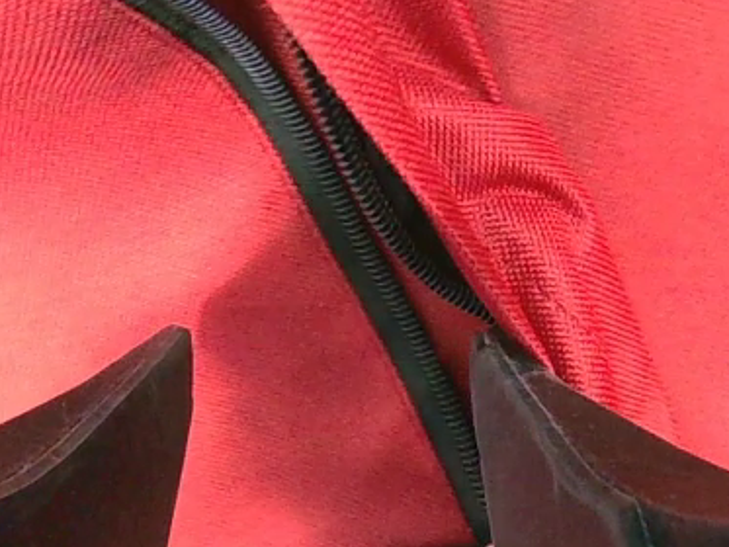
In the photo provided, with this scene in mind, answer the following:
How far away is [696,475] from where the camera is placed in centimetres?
7.9

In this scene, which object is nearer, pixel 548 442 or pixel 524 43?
pixel 548 442

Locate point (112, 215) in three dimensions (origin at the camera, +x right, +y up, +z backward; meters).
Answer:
(-0.046, 0.011, -0.138)

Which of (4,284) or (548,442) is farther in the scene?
(4,284)

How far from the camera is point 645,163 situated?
0.128 m

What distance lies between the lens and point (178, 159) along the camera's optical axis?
0.130m

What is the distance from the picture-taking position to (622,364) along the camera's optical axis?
0.138 meters

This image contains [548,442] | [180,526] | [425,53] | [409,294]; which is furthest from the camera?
[180,526]

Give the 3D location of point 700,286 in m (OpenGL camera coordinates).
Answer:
(0.060, -0.002, -0.136)

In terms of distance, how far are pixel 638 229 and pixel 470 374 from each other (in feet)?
0.134

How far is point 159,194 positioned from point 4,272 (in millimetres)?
35

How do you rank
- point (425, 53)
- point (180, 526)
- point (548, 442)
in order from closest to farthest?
point (548, 442) → point (425, 53) → point (180, 526)

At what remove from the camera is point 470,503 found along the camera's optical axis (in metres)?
0.154

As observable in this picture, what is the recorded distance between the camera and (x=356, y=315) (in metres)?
0.140

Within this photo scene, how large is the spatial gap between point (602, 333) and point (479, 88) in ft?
0.156

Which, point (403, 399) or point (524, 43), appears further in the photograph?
point (403, 399)

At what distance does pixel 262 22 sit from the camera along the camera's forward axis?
4.62 inches

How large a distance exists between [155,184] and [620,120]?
80 millimetres

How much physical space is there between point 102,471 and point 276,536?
7.3cm

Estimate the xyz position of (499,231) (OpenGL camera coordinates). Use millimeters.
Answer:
(22, 7, -124)

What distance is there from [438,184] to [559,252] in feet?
0.086

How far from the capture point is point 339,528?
6.32 inches

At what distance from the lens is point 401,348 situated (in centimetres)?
14.1
